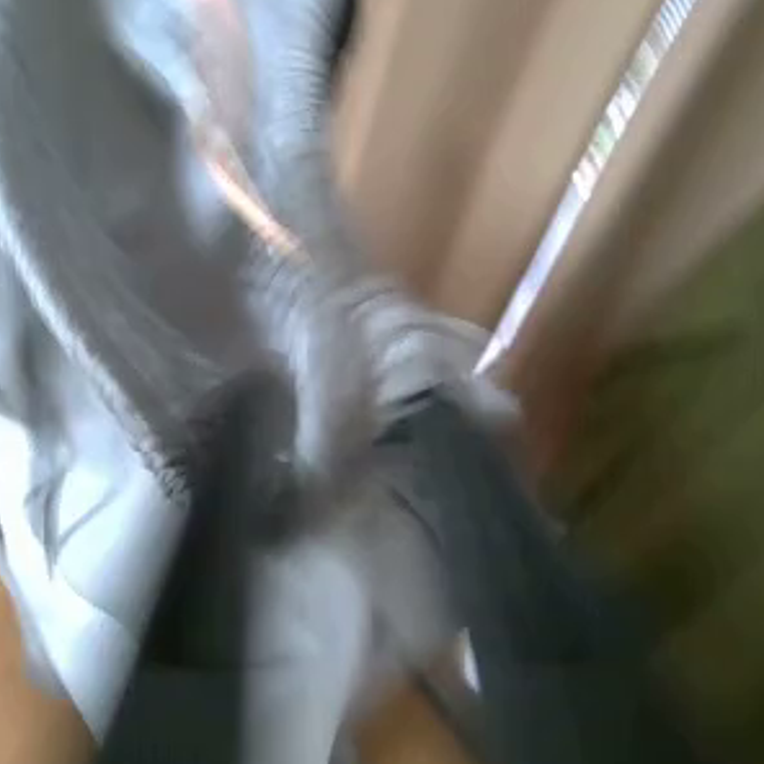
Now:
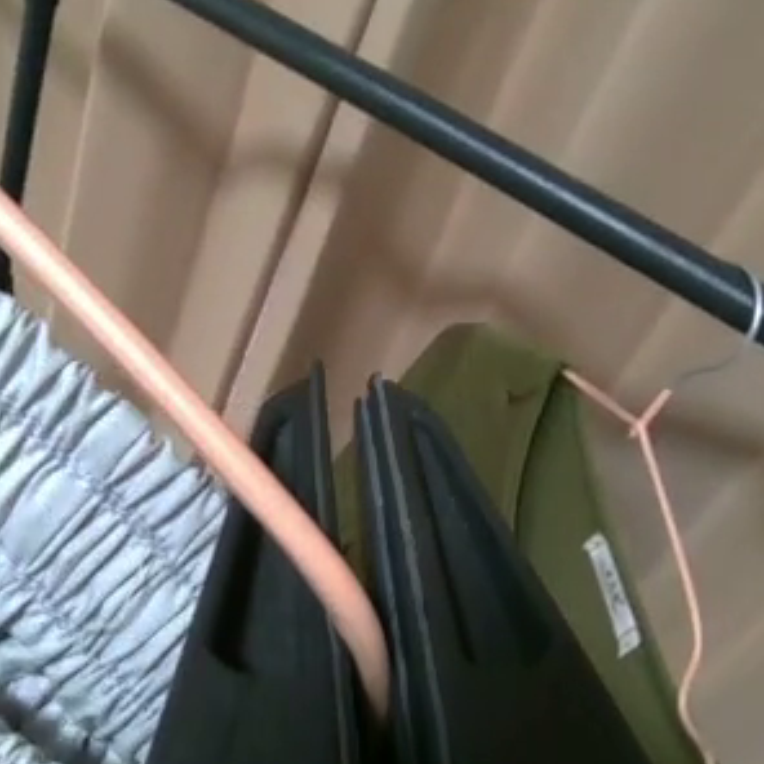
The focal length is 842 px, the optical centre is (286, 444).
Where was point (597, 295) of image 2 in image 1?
out of view
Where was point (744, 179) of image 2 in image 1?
out of view
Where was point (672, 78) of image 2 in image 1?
out of view
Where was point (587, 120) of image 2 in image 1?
out of view
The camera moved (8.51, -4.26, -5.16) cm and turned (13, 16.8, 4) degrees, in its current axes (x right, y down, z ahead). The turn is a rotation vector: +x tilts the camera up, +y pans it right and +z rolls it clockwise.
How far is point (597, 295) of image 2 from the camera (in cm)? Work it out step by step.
Match in image 1: out of view, so can't triangulate
Depth by eye ≈ 60.6 cm
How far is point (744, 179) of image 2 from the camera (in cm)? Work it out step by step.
Match in image 1: out of view, so can't triangulate
Depth by eye ≈ 53.7 cm
